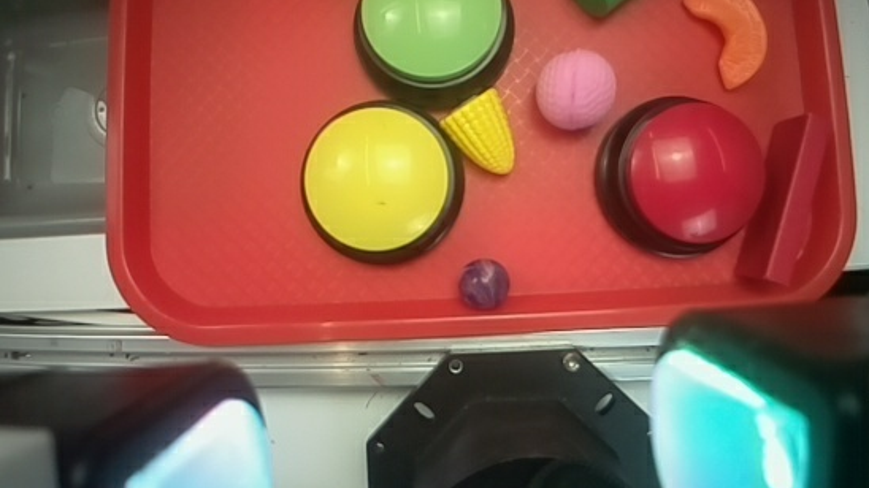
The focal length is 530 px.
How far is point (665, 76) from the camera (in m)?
0.297
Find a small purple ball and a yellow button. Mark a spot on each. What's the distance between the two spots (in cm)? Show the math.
Small purple ball: pixel (486, 278), depth ≈ 26.6 cm
Yellow button: pixel (376, 163), depth ≈ 25.2 cm
Gap in the image plane ≈ 7.8 cm
Depth gap = 26.6 − 25.2 = 1.4 cm
Total distance = √(gap in the image plane² + depth gap²) = √(7.8² + 1.4²) = 7.9 cm
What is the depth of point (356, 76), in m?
0.292
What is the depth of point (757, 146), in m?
0.267
